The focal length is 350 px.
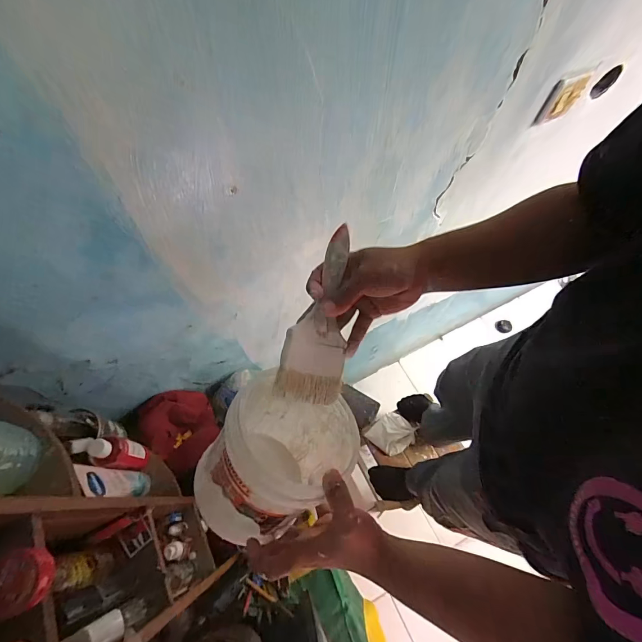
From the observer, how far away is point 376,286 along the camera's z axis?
348 mm

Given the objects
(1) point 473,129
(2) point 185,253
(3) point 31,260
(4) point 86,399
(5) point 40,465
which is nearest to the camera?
(5) point 40,465

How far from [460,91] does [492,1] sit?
9.8 centimetres

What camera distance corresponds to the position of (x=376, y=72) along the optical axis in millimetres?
419

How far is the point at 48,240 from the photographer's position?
39.0cm

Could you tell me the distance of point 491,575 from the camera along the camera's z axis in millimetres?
343

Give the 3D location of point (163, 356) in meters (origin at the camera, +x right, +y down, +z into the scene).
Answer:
(-0.319, 0.071, 0.701)

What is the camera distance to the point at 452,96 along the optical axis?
0.503 m

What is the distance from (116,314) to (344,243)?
15.54 inches

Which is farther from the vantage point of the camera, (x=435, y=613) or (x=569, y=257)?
(x=569, y=257)

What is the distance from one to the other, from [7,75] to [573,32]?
27.64 inches

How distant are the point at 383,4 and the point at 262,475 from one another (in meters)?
0.470

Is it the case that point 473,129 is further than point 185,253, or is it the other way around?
point 473,129

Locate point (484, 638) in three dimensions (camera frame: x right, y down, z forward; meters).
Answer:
(0.147, 0.286, 0.312)

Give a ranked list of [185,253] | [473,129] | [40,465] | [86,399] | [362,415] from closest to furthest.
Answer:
1. [40,465]
2. [185,253]
3. [473,129]
4. [86,399]
5. [362,415]

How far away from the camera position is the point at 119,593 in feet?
1.324

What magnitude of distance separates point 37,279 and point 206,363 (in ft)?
1.416

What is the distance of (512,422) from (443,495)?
0.325 meters

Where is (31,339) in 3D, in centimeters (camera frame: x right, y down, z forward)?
(-41.3, 2.6, 49.5)

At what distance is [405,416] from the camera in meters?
1.220

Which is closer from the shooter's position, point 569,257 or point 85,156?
point 85,156

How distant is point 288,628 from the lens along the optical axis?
32.82 inches

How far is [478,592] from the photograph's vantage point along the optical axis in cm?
33.3
